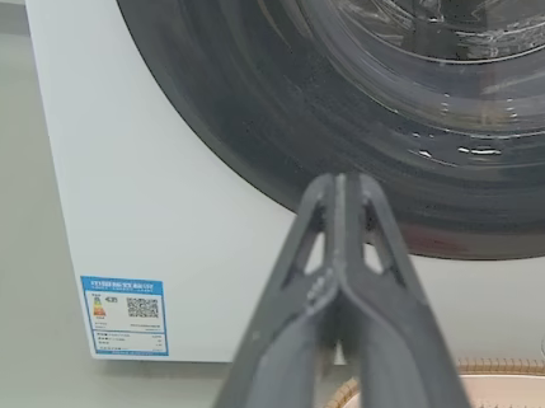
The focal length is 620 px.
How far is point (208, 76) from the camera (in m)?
0.401
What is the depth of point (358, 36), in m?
0.428
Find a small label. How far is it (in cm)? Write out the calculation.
Pixel: (122, 300)
Edges: (87, 316), (164, 316)
Span in the image = 164 − 87 = 77 px
Physical span ≈ 7.4 cm
Depth = focal length × physical span ÷ span in the image = 620 × 7.4 ÷ 77 = 59.6 cm
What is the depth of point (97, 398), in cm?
56.2
